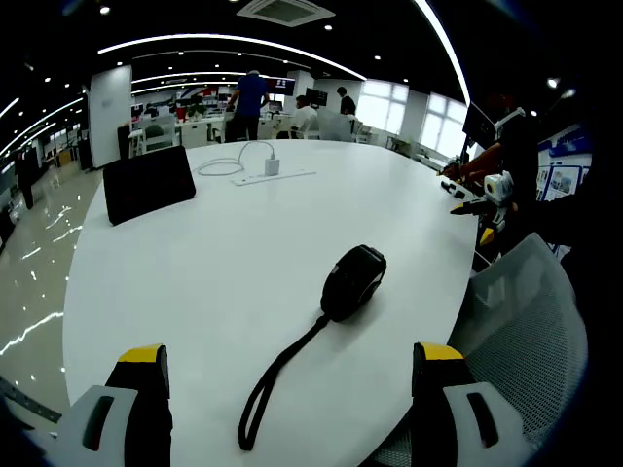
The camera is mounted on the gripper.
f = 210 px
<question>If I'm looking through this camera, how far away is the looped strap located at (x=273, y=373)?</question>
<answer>About 18.4 centimeters from the camera.</answer>
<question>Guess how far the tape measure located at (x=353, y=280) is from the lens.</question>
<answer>Somewhere near 21.5 centimeters.</answer>
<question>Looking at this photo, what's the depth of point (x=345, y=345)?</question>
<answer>It's roughly 22.3 centimeters from the lens.</answer>
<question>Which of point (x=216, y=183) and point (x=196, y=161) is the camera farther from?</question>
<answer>Point (x=196, y=161), by depth.</answer>
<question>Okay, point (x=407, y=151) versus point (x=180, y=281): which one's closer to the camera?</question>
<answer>Point (x=180, y=281).</answer>
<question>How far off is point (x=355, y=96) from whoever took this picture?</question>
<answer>It's roughly 496.4 centimeters from the lens.</answer>
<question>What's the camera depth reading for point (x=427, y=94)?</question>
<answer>About 347.5 centimeters from the camera.</answer>
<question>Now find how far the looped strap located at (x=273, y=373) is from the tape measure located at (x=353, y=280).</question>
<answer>I get 13.1 centimeters.</answer>
